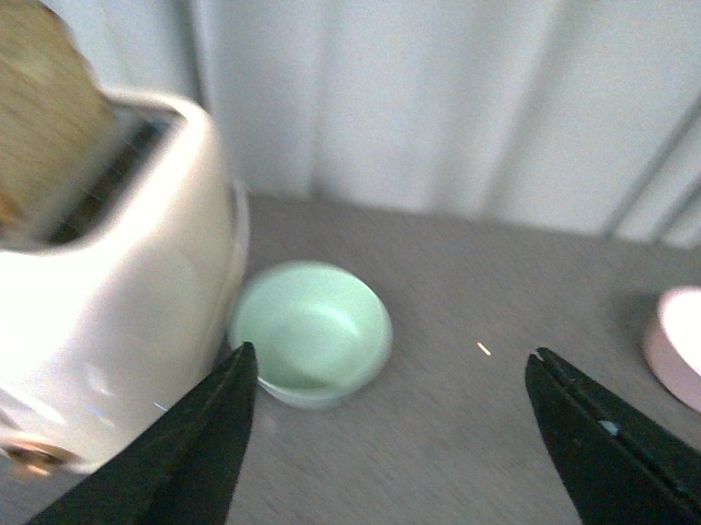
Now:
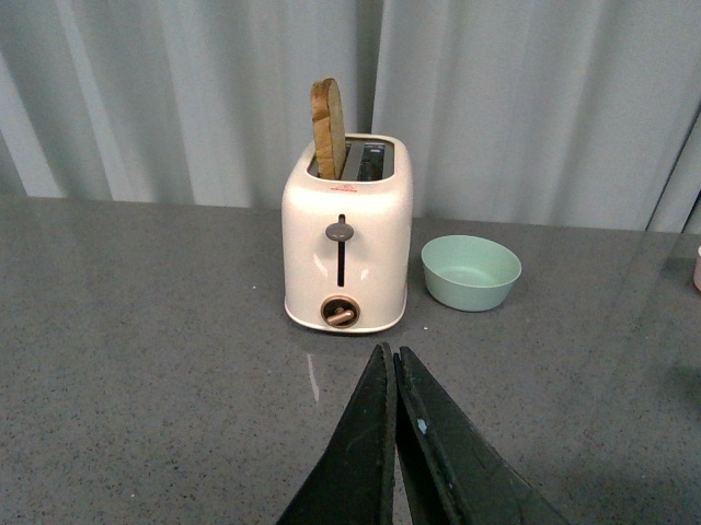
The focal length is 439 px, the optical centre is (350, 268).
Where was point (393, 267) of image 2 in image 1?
[106, 405]
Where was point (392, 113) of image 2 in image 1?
[237, 42]
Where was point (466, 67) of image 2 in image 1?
out of view
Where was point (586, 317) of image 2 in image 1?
[477, 418]
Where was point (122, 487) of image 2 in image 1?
out of view
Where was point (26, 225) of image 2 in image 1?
out of view
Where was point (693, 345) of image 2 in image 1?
hidden
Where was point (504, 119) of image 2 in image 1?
[419, 68]
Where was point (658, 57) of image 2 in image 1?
out of view
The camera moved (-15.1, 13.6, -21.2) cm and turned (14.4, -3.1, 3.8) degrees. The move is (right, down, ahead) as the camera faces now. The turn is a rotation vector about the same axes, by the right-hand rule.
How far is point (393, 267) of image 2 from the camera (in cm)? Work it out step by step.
Same point in image 1: (106, 405)
Lens distortion: small
Corrected for the turn = (106, 405) rotated by (-14.4, 3.1, -3.8) degrees = (123, 551)
Parallax in y = 551 - 267 = 284 px
Pixels from centre = 551 - 268 = 283 px
Depth = (focal length · move down - pixels from centre · move ahead) / parallax = (439 · 13.6 - 283 · (-21.2)) / 284 = (5970.4 - (-5999.6)) / 284 = 11970 / 284 = 42.1 cm
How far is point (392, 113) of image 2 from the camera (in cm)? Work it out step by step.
Same point in image 1: (237, 42)
Lens distortion: small
Corrected for the turn = (237, 42) rotated by (-14.4, 3.1, -3.8) degrees = (261, 176)
Parallax in x = 261 - 392 = -131 px
Pixels from centre = 261 - 350 = -89 px
Depth = (focal length · move right - pixels from centre · move ahead) / parallax = (439 · (-15.1) - (-89) · (-21.2)) / (-131) = (-6628.9 - 1886.8) / (-131) = -8515.7 / (-131) = 65.0 cm
